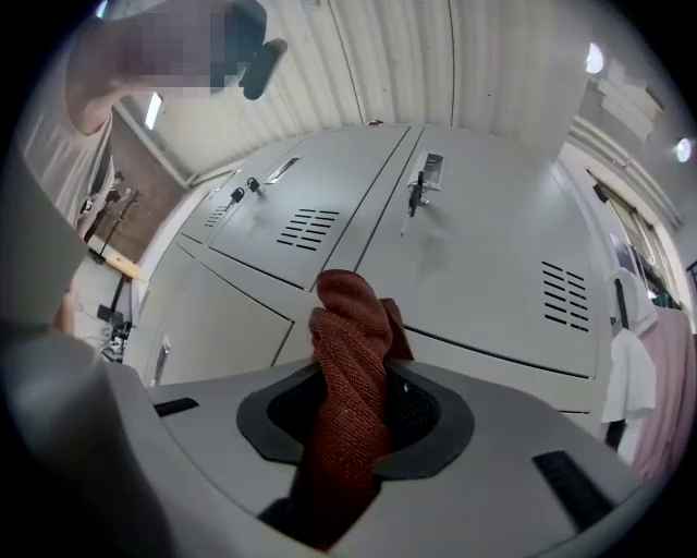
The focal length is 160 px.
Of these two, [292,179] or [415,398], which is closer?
[415,398]

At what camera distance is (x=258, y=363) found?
12.5 centimetres

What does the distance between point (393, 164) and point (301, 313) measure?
0.786 ft

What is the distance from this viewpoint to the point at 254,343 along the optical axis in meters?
0.14

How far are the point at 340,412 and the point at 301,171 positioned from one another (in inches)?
13.56

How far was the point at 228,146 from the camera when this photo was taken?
5.230 feet

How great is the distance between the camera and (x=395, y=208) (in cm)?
17.0

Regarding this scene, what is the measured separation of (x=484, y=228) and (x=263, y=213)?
0.30 meters

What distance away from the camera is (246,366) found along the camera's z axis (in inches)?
4.97

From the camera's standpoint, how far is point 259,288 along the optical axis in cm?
16.4

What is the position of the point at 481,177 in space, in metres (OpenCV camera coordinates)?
(0.174, -0.135, 0.166)

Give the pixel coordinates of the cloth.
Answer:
(351,349)

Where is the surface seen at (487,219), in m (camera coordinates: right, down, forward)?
(0.140, -0.060, 0.137)

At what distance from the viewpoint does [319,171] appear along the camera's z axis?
25.0cm

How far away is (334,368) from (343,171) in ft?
0.86

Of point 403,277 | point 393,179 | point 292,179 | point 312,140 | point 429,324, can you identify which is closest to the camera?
point 429,324

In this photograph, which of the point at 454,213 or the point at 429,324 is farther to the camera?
the point at 454,213

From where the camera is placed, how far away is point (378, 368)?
3.21 inches
